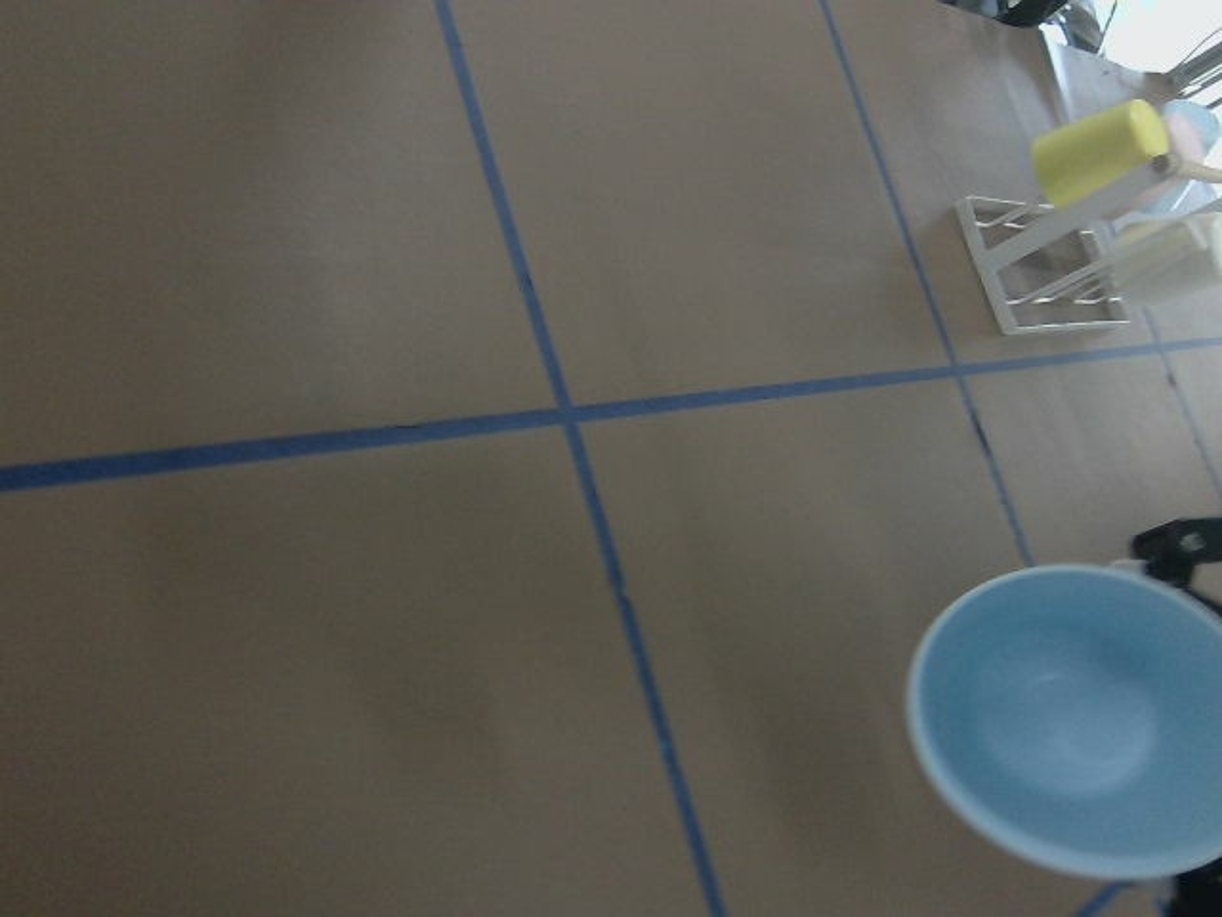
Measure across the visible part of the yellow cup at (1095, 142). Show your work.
True size ≈ 5.7 cm
Edges: (1084, 119), (1114, 179)
Size in the image = √((1114 − 1084)² + (179 − 119)²) = 67 px
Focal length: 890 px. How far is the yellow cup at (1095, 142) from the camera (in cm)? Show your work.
Distance = focal length × true size ÷ size in the image = 890 × 5.7 ÷ 67 = 75.7 cm
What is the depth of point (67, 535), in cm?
35.1
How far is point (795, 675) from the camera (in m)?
0.540
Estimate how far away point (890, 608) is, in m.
0.605
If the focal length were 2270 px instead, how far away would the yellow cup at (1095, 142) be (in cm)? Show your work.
Distance = focal length × true size ÷ size in the image = 2270 × 5.7 ÷ 67 = 193.1 cm
